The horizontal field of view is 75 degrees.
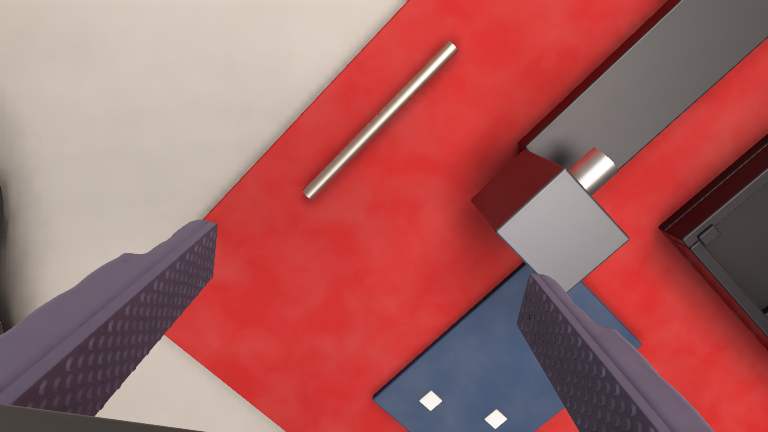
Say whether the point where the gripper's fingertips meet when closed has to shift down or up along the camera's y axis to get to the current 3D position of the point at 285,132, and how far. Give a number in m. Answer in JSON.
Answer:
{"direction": "up", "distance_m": 0.094}

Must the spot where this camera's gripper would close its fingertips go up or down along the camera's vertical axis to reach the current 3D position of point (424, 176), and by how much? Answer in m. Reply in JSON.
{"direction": "up", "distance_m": 0.059}

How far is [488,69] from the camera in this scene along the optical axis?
0.405 meters

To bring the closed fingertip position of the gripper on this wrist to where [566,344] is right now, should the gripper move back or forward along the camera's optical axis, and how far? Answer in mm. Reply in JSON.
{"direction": "back", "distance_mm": 43}

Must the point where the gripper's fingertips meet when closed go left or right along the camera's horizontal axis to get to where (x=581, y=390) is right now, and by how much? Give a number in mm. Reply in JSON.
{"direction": "right", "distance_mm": 64}

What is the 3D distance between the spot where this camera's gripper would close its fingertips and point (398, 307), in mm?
260

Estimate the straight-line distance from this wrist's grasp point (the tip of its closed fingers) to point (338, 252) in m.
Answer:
0.240

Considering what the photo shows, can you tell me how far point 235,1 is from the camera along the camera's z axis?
1.306 feet

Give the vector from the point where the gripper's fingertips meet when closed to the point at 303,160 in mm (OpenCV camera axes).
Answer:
(-63, -72, 215)

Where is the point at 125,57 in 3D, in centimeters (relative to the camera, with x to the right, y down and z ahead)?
(-21.2, -13.0, 40.8)

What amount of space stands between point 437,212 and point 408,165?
49 mm

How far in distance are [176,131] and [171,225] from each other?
0.085 metres

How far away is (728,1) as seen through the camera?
0.371m

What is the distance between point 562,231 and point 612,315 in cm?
18.2

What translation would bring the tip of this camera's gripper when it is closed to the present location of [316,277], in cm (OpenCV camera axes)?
(-5.6, 3.1, 24.3)

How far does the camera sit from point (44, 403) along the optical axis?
0.096m

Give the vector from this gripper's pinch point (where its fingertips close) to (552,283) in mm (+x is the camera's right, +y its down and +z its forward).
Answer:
(72, 2, -10)

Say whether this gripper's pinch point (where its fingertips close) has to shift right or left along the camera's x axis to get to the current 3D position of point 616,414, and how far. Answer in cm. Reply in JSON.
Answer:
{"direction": "right", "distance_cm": 6.6}

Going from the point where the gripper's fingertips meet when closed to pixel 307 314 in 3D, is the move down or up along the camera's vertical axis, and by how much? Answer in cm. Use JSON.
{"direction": "down", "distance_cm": 6.7}

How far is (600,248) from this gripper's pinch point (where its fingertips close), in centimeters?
18.9
